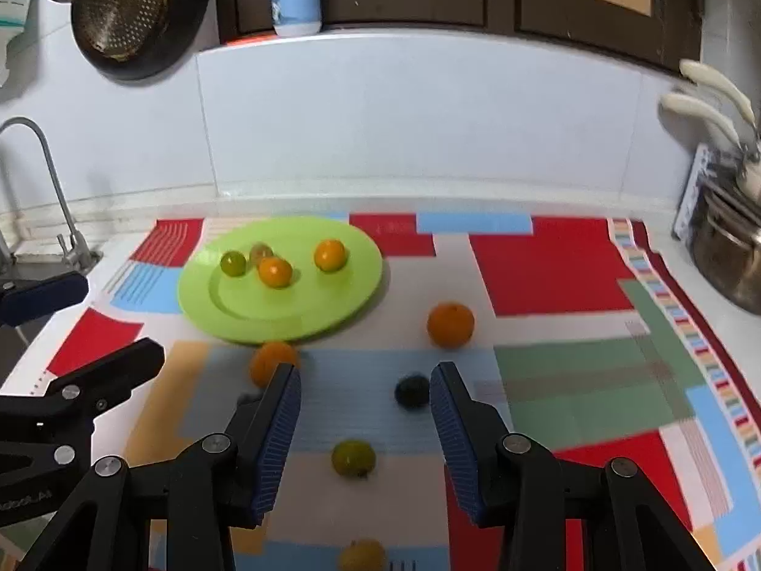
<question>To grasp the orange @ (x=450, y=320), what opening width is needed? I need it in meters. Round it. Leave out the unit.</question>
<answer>0.04</answer>
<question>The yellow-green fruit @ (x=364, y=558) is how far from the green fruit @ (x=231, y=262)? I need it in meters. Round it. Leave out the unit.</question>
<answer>0.32</answer>
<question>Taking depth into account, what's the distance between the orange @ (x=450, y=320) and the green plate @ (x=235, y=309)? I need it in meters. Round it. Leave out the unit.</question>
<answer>0.20</answer>
